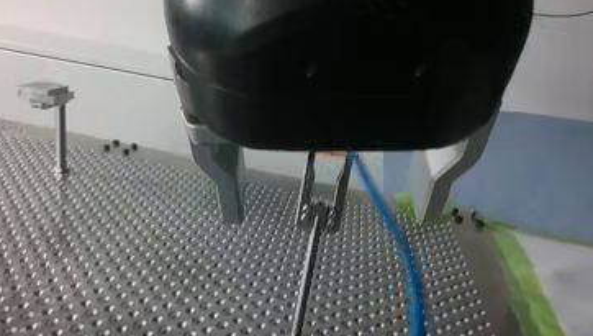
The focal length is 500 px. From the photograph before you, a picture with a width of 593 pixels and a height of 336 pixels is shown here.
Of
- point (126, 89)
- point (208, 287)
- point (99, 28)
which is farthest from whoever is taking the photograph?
point (99, 28)

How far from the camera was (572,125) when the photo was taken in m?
1.111

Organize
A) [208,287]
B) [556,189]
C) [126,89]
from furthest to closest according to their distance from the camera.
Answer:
1. [126,89]
2. [556,189]
3. [208,287]

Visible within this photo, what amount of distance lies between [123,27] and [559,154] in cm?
117.8

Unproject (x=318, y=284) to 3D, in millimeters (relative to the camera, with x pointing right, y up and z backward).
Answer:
(22, -113, -479)

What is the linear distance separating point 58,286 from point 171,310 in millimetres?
97

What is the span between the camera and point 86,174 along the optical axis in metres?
0.642

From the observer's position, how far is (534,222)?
792mm

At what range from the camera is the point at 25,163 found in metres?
0.646

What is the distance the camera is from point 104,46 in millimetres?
1411

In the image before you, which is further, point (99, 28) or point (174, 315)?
point (99, 28)

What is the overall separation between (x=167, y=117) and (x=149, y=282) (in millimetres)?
864

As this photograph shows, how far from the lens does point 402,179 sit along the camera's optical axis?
0.865m

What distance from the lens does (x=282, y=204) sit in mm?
658

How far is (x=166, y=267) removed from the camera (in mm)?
463

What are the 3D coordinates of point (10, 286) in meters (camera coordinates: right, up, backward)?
(-0.232, -0.096, -0.398)

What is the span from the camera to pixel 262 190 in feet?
2.260

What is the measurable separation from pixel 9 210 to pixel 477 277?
507 millimetres

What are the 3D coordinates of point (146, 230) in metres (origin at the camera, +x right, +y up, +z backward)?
(-0.160, -0.066, -0.527)

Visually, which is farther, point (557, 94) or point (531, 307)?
point (557, 94)

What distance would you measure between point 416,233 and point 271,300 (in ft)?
0.873

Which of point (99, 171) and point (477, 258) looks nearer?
point (477, 258)

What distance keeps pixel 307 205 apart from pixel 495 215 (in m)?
0.552
